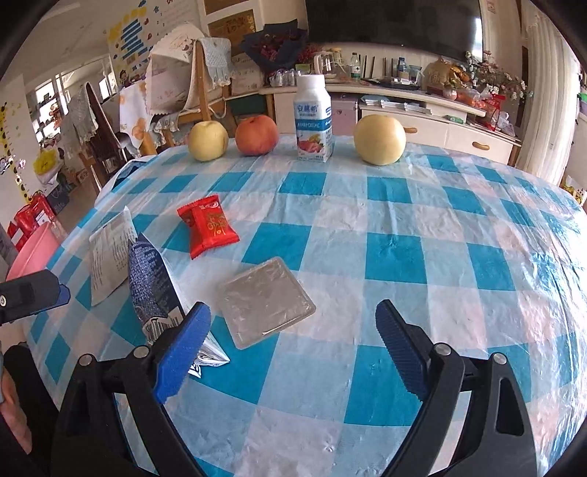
Operator: please estimate depth for the grey printed bag near [110, 252]
Roughly is fine.
Robot: 21 cm
Operator: the square silver foil packet near [266, 301] vs the dark blue foil bag near [153, 290], which is further away
Robot: the square silver foil packet
Operator: i need the depth for the yoghurt bottle near [313, 117]
Roughly is fine.
Robot: 28 cm
Operator: What distance separates the red snack wrapper near [208, 225] from the camera? Roughly is fine.
Robot: 22 cm
Operator: How much distance lies between the grey printed bag near [110, 252] and the square silver foil packet near [266, 301], point to point? Roughly is fine.
Robot: 22 cm
Operator: Give an estimate of the distance between the red snack wrapper near [208, 225] and the red apple near [256, 134]. Roughly is fine.
Robot: 20 cm
Operator: What's the range from the camera to the red apple near [256, 134]? Roughly is fine.
Robot: 34 cm
